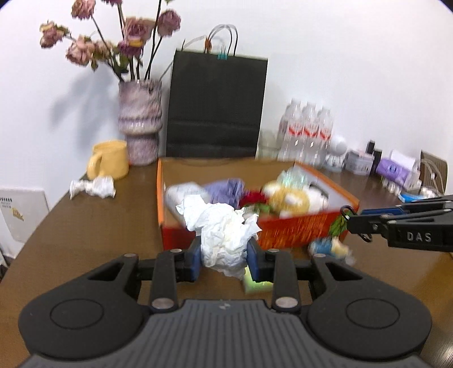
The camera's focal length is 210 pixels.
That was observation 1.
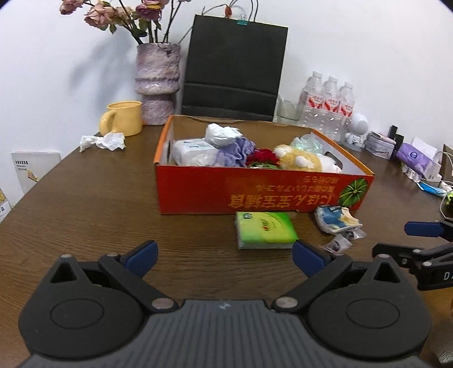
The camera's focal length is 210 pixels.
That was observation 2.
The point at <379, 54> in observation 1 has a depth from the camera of 0.59 metres.
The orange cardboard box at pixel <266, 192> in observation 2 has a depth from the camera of 0.26 metres.
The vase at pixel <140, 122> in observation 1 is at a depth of 0.51 metres.
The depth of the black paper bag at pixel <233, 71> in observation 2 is 0.50 metres.
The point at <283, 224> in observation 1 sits 0.28 metres from the camera.
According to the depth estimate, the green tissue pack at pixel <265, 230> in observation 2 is 0.23 metres from the camera.
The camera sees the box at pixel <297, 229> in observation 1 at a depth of 0.29 metres.
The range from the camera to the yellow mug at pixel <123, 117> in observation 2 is 0.45 metres.
